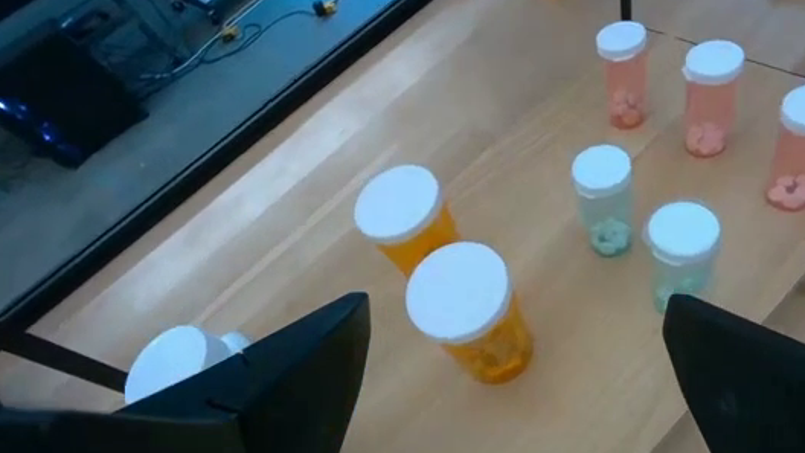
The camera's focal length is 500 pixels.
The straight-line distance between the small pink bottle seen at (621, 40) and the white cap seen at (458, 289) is 17 centimeters.
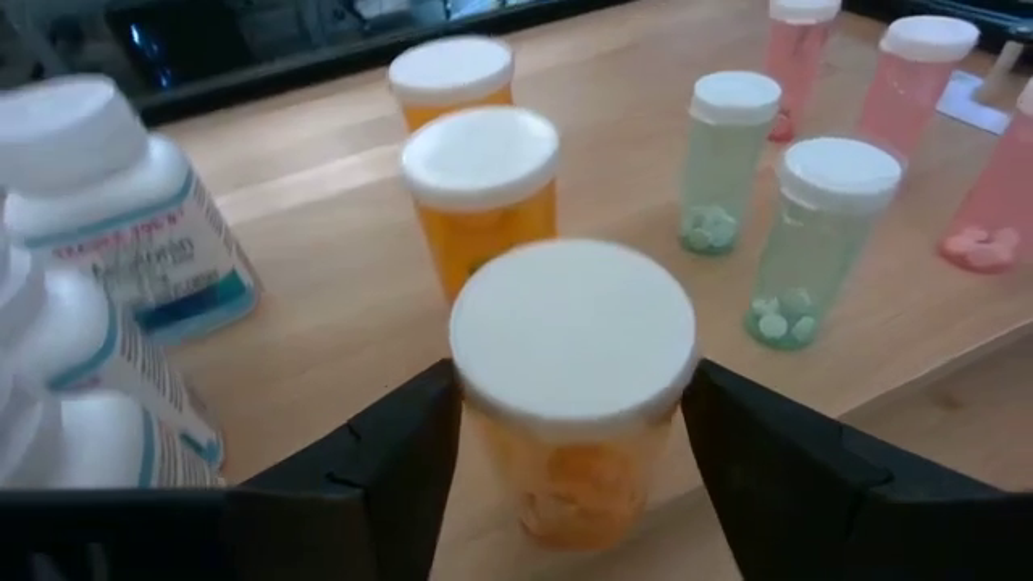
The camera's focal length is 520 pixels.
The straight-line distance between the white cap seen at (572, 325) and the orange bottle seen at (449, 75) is 12 centimeters.
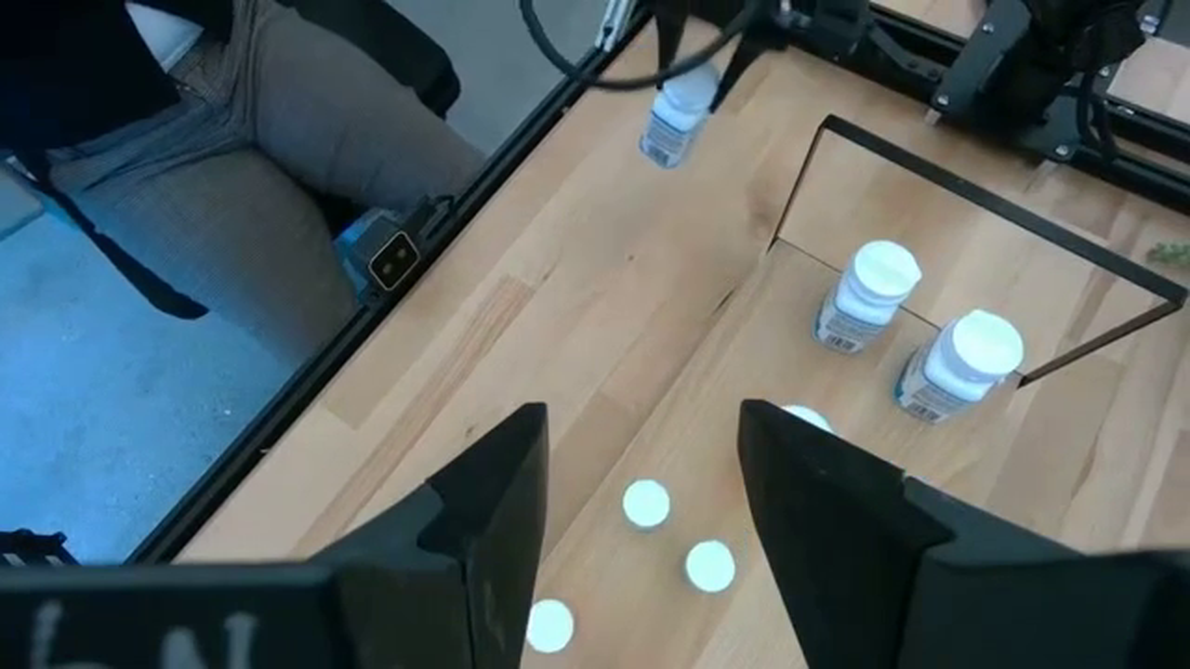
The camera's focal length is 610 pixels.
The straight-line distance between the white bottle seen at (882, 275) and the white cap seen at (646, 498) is 20 centimeters.
